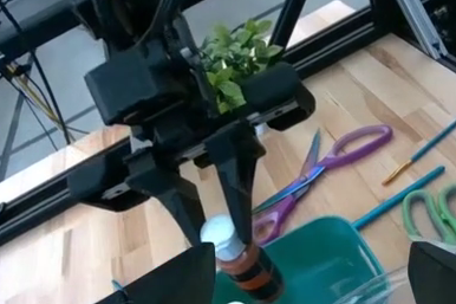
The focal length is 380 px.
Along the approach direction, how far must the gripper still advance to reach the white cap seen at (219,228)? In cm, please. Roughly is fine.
14cm along the approach axis.
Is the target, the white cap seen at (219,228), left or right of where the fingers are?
That's left.
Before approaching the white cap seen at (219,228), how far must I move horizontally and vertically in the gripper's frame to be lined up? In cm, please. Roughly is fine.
Go 5cm left and 6cm down.
